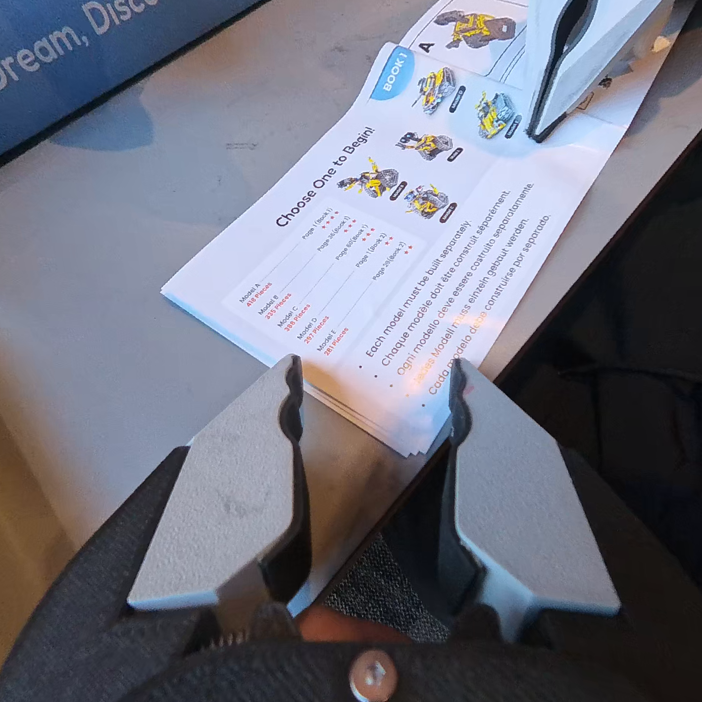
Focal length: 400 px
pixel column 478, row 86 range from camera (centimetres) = 22.3
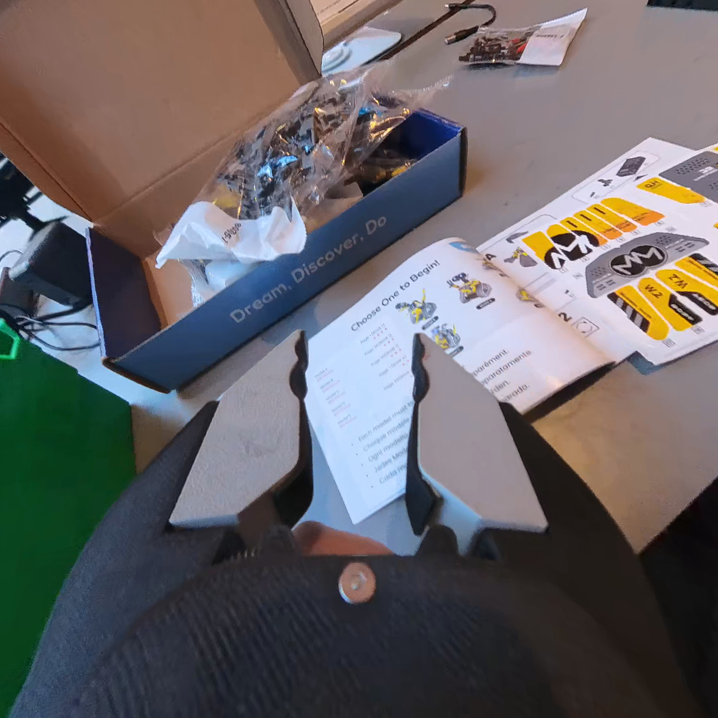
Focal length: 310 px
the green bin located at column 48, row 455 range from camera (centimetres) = 17.7
